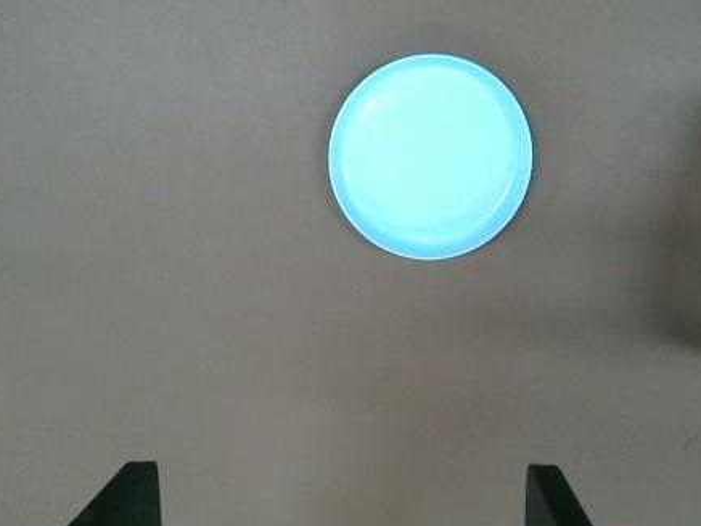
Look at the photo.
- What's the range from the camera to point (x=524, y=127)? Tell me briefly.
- The distance from the camera to point (x=524, y=127) is 554 mm.
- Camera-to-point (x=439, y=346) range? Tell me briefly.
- The distance from the camera to point (x=439, y=346) is 623 mm.
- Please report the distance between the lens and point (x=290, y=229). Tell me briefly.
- Point (x=290, y=229) has a depth from the camera of 611 mm.
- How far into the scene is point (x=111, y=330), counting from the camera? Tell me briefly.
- The z-distance from the camera to point (x=111, y=330) is 651 mm.
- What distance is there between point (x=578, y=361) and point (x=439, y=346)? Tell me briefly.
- From point (x=578, y=361) to point (x=439, y=346) it is 139 mm.
